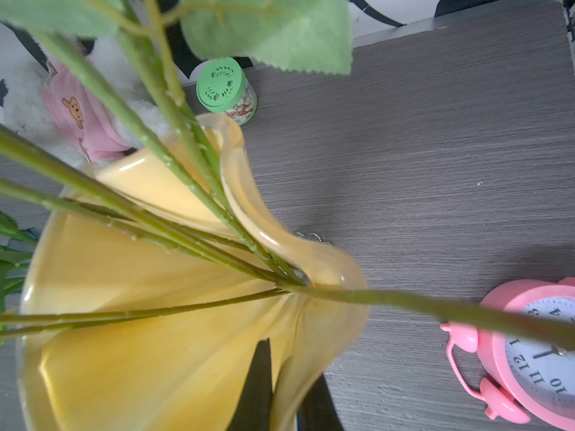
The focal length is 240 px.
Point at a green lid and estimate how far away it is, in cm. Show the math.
Location: (222, 77)
Opposite edges: (202, 104), (239, 65)
Apparent span = √((239 - 202)² + (104 - 65)²) = 54 px
True span ≈ 6.7 cm
Depth = focal length · true span / apparent span = 240 · 6.7 / 54 = 29.8 cm
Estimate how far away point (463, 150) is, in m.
0.27
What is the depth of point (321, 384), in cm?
7.0
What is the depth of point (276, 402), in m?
0.07
